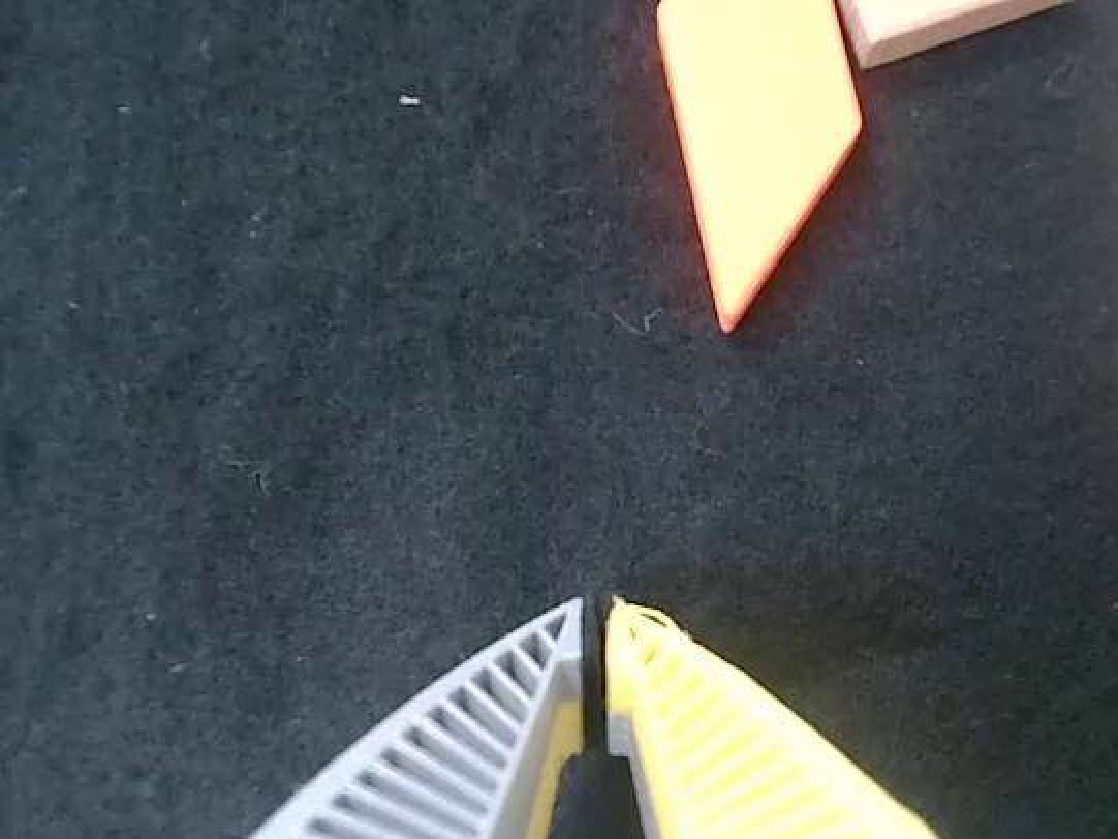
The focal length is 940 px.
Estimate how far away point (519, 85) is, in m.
0.141
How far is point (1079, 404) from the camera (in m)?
0.132
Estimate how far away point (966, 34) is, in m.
0.137
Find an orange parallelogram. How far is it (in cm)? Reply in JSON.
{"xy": [757, 137], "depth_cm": 13.0}
